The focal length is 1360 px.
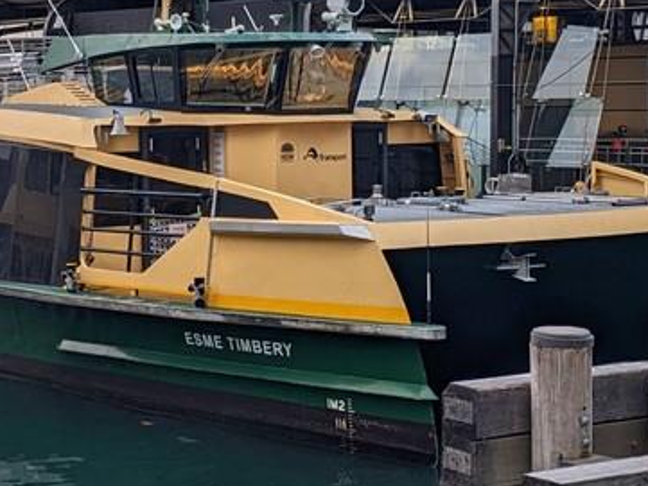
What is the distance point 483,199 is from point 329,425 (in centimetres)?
348

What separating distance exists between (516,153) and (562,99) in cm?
349

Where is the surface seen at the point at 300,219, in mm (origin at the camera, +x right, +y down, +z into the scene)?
(-226, -224, 13122)

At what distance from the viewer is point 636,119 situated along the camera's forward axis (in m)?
31.2

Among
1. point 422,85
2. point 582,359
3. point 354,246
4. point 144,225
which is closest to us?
point 582,359

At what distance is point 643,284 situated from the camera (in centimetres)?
1416

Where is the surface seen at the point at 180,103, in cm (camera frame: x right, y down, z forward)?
(-164, -161, 1555)

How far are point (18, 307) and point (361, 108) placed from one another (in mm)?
4851

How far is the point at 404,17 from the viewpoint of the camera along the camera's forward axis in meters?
31.1

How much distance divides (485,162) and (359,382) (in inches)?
530

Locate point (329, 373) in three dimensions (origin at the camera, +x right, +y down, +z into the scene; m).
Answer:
(0.04, 1.25, 13.17)

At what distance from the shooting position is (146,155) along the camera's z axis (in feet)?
50.4

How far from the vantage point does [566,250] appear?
13.4m

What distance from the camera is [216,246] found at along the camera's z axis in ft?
45.0

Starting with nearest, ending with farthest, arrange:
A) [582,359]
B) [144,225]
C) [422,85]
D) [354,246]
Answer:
[582,359], [354,246], [144,225], [422,85]

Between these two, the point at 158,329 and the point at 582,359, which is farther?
the point at 158,329

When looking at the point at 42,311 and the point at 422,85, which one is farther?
the point at 422,85

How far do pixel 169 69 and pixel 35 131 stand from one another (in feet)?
5.70

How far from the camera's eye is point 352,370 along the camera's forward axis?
512 inches

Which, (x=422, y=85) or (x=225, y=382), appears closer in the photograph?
(x=225, y=382)

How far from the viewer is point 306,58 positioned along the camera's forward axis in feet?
51.5

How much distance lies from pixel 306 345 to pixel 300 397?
0.58m

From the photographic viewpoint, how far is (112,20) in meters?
39.1
